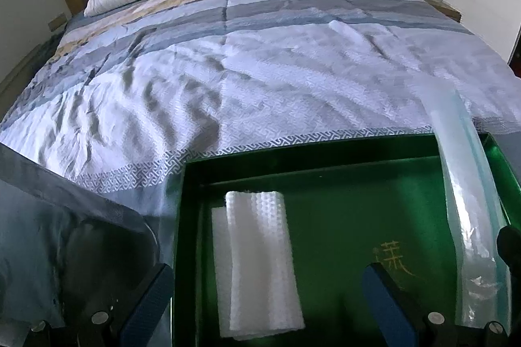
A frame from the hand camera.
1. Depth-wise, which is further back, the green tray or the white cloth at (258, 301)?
The green tray
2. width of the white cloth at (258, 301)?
~0.050 meters
